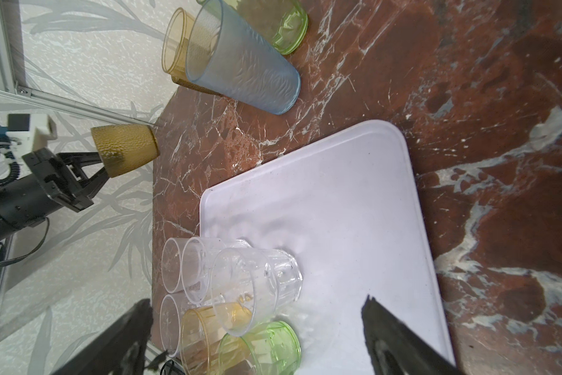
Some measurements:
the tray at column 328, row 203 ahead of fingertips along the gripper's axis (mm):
155
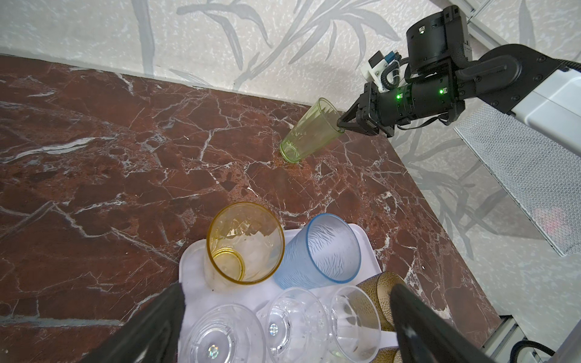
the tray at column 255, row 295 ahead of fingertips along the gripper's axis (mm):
150
